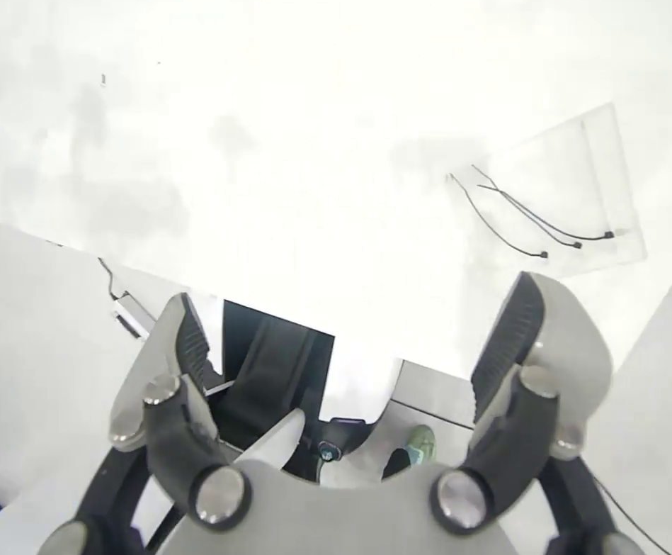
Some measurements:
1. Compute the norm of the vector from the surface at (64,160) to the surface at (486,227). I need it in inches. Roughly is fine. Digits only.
19
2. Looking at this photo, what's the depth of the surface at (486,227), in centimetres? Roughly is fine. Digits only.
24
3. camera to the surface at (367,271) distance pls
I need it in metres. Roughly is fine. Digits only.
0.29
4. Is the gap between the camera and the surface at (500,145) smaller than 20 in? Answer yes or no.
yes
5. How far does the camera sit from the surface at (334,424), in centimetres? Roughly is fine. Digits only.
82
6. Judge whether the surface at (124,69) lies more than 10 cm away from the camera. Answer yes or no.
yes
